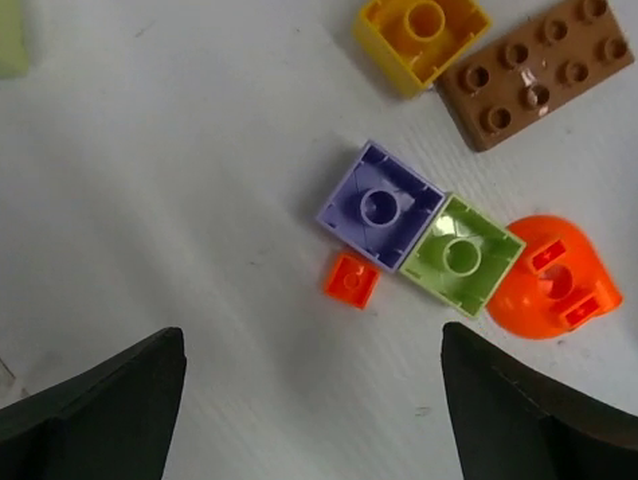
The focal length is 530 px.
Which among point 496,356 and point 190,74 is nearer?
point 496,356

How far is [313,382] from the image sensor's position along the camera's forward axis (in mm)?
196

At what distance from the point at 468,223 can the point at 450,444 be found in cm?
8.7

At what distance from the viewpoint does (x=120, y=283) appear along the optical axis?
0.623 ft

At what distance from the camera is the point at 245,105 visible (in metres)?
0.190

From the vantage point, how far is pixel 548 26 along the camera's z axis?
0.184 metres

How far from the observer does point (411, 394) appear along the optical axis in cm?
19.9

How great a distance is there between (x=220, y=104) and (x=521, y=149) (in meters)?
0.111

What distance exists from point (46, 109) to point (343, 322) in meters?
0.127

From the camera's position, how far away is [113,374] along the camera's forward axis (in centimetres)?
10.5

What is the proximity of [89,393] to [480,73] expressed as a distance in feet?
0.515

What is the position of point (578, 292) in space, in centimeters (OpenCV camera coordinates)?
(9.4, 1.9, 18.8)

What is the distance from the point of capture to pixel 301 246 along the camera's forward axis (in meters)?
0.193

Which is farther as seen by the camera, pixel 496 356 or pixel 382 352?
pixel 382 352

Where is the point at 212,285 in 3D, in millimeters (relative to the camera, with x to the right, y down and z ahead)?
(-38, 17, 192)

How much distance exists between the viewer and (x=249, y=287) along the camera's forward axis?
19.3cm

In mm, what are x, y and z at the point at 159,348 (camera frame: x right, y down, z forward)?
(-38, 26, 126)

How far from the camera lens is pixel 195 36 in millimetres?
187

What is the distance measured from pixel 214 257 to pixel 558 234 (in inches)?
4.96
